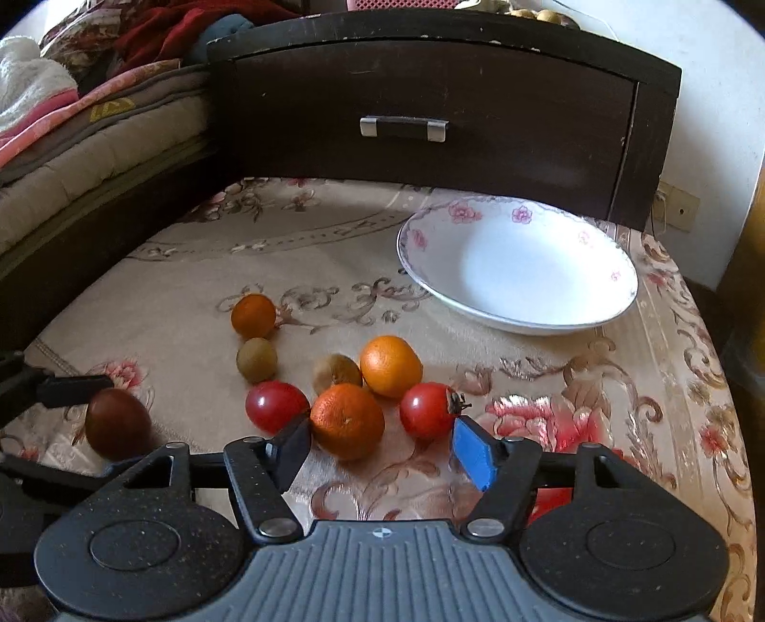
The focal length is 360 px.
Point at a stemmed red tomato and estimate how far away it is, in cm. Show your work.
Location: (428, 410)
Endpoints: (410, 435), (448, 385)
Size in the image = √((448 - 410)² + (435 - 385)²) = 63 px
Physical size ≈ 3.0 cm
Depth = focal length · physical size / size in the image = 360 · 3.0 / 63 = 17.1 cm
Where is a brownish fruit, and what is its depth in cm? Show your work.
Location: (337, 371)
Endpoints: (313, 377), (358, 368)
Size in the image = √((358 - 313)² + (377 - 368)²) = 46 px
Physical size ≈ 2.5 cm
Depth = focal length · physical size / size in the image = 360 · 2.5 / 46 = 19.6 cm
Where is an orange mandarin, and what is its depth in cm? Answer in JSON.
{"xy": [347, 418], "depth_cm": 15.2}
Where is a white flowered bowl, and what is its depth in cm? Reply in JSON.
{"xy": [519, 265], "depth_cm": 27.2}
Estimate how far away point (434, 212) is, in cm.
28.9
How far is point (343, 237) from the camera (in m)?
0.32
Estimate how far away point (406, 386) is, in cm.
17.9
